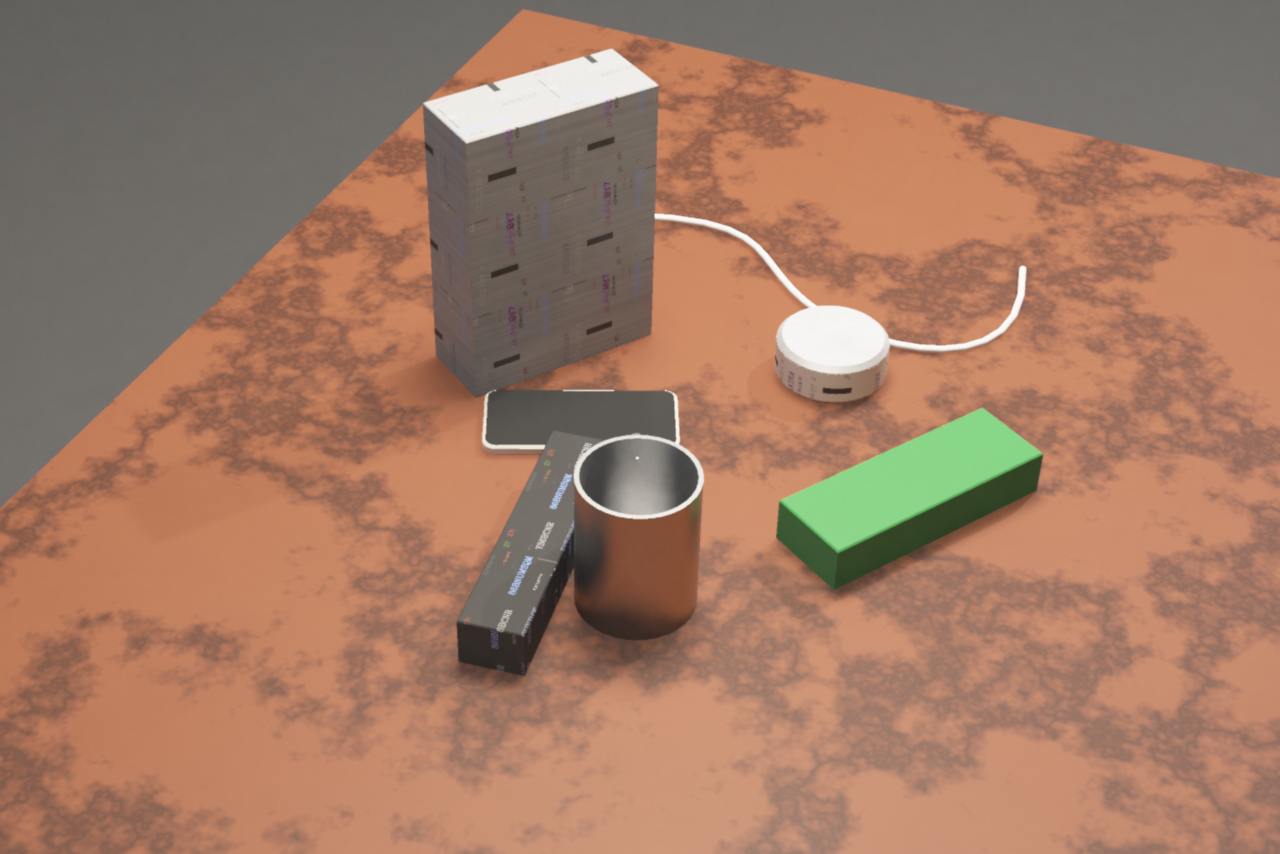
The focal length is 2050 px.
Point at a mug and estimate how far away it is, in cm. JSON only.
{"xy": [637, 553], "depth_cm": 128.2}
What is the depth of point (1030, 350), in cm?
158.8
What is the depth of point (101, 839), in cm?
119.2
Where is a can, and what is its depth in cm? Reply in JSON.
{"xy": [831, 354], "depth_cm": 152.0}
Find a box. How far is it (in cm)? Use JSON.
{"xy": [525, 565], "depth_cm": 132.9}
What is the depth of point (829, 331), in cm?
154.2
